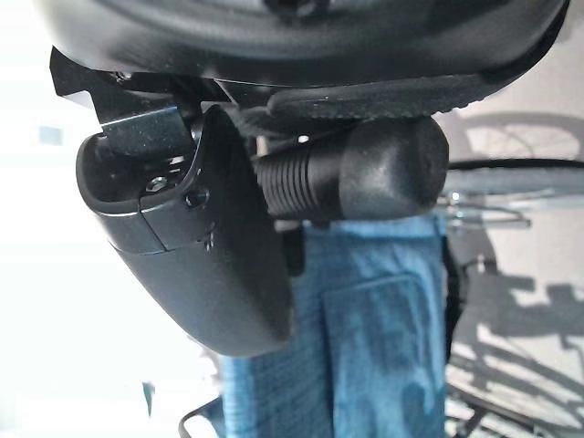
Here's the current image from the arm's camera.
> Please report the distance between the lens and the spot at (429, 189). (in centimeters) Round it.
about 8 centimeters
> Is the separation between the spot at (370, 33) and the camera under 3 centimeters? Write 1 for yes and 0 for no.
0
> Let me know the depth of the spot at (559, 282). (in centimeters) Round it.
about 57 centimeters
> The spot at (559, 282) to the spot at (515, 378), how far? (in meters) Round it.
about 0.24 meters
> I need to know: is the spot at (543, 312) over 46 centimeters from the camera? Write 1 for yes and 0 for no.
1
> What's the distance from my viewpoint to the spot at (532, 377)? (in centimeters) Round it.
about 60 centimeters
